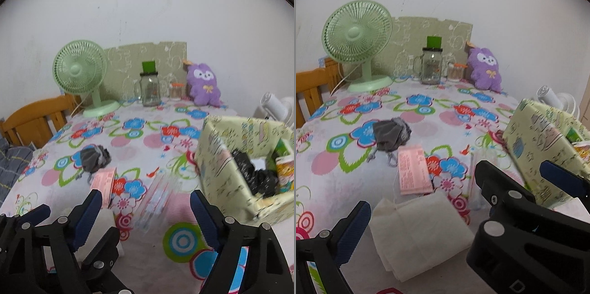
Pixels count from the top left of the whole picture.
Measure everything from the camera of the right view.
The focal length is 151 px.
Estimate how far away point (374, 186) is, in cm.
18.4
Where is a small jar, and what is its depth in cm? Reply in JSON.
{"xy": [455, 72], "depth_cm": 52.4}
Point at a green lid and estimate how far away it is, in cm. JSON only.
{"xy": [434, 42], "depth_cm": 39.3}
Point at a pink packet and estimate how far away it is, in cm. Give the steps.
Pixel: (413, 170)
Opposite edges: (398, 172), (427, 168)
Span in the image = √((427 - 398)² + (172 - 168)²) = 29 px
Real span ≈ 3.8 cm
Distance = focal length · real span / span in the image = 151 · 3.8 / 29 = 19.8 cm
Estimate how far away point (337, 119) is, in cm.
30.0
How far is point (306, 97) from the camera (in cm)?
50.5
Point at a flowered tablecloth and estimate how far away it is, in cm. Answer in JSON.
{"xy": [329, 190], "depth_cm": 17.1}
